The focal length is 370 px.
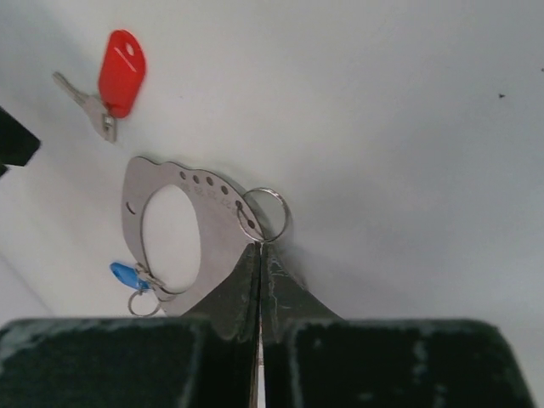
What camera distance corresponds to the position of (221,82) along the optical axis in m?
0.14

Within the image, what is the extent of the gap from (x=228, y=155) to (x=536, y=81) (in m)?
0.10

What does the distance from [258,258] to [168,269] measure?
13.7 cm

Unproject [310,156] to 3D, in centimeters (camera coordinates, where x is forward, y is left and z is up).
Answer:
(12.8, -1.3, 1.6)

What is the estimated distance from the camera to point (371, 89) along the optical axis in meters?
0.10

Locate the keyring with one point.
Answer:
[286,222]

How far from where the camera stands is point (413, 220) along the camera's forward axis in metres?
0.12

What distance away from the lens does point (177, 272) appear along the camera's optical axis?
23.9cm

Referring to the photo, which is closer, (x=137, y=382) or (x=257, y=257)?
(x=137, y=382)

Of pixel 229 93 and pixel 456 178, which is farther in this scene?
pixel 229 93

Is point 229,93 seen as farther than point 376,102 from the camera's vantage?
Yes

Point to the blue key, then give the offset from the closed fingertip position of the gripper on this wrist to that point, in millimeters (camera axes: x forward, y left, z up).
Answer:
(126, 275), offset (145, 115, -40)

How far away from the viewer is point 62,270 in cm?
43.7

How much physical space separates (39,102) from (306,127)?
0.665 ft

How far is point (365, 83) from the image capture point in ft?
0.34

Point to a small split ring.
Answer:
[264,215]

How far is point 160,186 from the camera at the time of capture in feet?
0.64

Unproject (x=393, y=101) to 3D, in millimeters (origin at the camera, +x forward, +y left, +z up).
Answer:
(102, -34, 28)

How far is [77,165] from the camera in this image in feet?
0.82

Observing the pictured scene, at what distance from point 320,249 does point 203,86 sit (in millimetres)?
80
